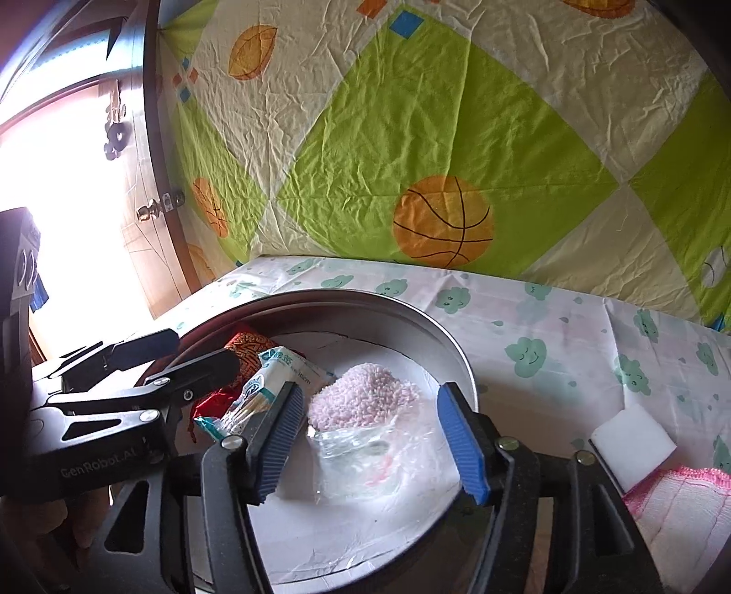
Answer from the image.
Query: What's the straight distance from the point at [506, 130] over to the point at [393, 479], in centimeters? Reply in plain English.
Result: Measured point to point, the point at [506, 130] and the point at [393, 479] are 35.8 centimeters apart.
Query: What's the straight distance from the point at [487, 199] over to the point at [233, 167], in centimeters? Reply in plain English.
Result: Measured point to point, the point at [487, 199] and the point at [233, 167] are 48.3 centimeters apart.
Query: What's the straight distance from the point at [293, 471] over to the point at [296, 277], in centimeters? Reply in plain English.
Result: Measured point to point, the point at [293, 471] and the point at [296, 277] are 36.4 centimeters apart.
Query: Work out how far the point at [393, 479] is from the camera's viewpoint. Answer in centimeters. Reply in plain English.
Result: The camera is separated from the point at [393, 479] by 15.9 centimeters.
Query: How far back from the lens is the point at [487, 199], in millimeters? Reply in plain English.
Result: From the viewpoint of this photo, the point at [487, 199] is 309 millimeters away.
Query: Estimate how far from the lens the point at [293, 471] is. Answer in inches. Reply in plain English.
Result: The point at [293, 471] has a depth from the camera of 6.6 inches.
